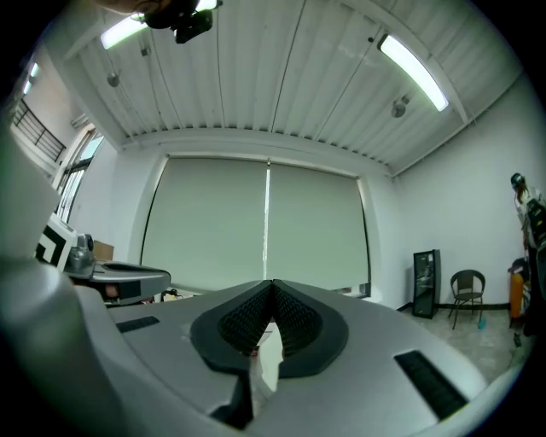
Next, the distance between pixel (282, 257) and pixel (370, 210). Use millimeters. Measured in 3D, the distance from pixel (282, 257) to pixel (370, 210) is 1731 mm.
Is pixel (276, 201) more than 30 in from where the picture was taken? Yes.
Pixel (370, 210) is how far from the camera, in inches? Seen from the camera, pixel (370, 210) lies at a depth of 74.9 in.
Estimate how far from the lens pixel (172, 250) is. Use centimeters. The camera is separated from pixel (172, 250) by 144.4 cm.
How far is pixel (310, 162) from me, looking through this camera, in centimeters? Pixel (310, 162) is at a depth of 197.0 cm.
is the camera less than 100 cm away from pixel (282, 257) No.
